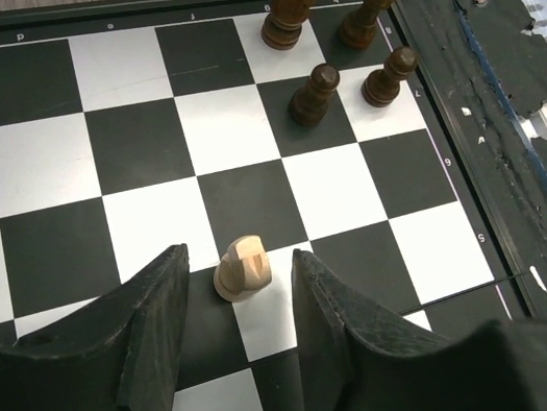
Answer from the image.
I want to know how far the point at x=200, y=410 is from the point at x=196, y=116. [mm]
109
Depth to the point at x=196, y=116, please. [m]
0.181
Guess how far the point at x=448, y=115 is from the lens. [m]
0.210
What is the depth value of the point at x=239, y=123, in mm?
184
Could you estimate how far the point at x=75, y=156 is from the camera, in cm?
16.4
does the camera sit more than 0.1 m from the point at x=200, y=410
yes
